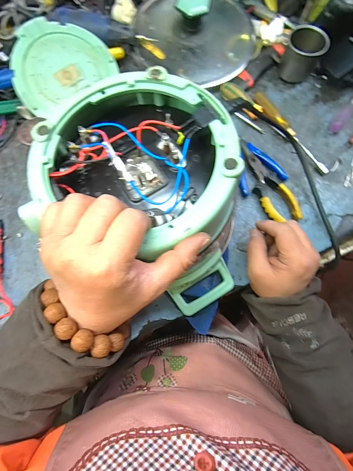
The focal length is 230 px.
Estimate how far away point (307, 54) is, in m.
0.41
